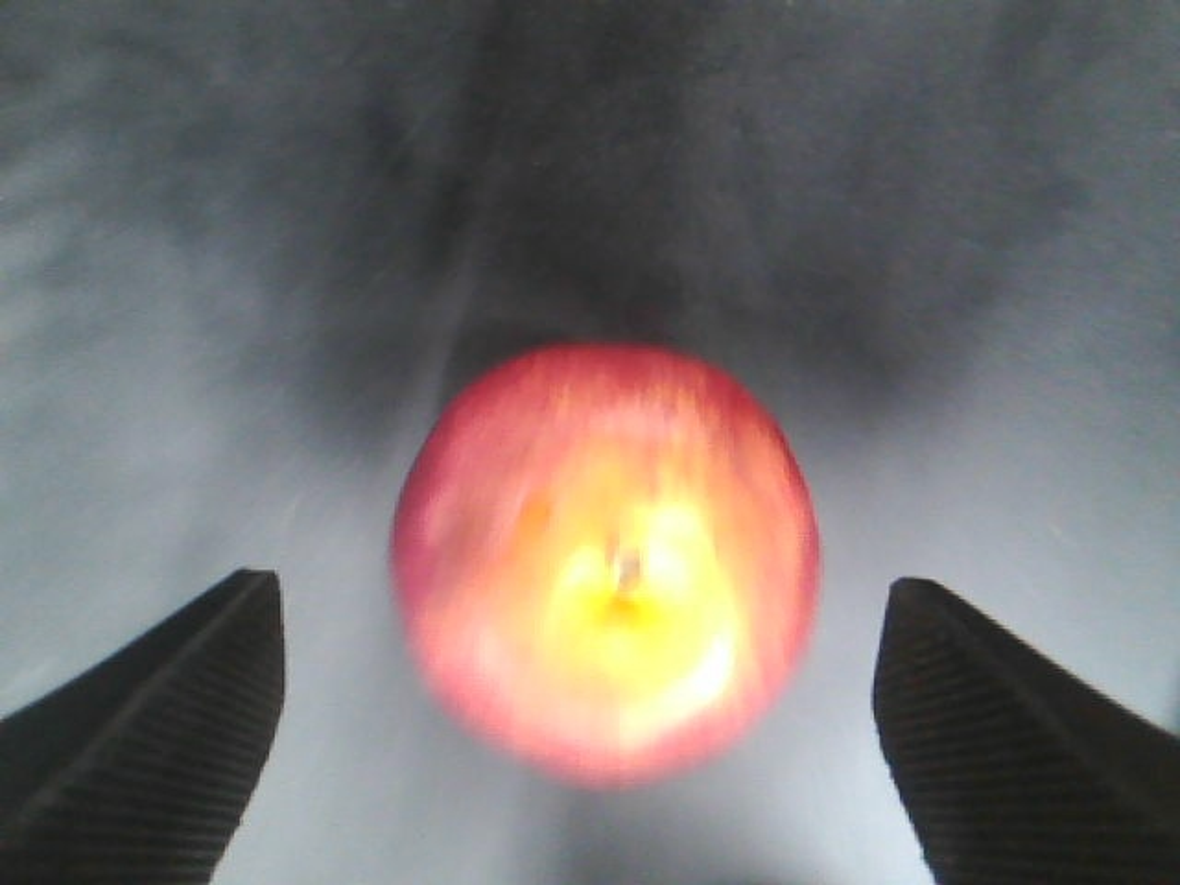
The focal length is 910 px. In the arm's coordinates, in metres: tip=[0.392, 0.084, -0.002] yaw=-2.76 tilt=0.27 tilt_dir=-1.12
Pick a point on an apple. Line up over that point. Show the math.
Apple: at (603, 542)
Where the gripper would land: (593, 575)
Offset right in the image ≈ 0.002 m
Offset up in the image ≈ 0.006 m
Image right, in the arm's axes = (cos(yaw), sin(yaw)) = (cos(-2.76), sin(-2.76)) = (-0.928, -0.372)
Image up, in the arm's axes = (-sin(yaw), cos(yaw)) = (0.372, -0.928)
Move = offset right × image right + offset up × image up = 0.002 × (-0.928, -0.372) + 0.006 × (0.372, -0.928) = (0.000, -0.006) m
Goal = tip + move = (0.392, 0.084) + (0.000, -0.006) = (0.392, 0.078) m
Distance to move = √(0.000² + (-0.006)²) = 0.006 m
Already lined up (within 0.02 m)? 0.006 < 0.02, so yes
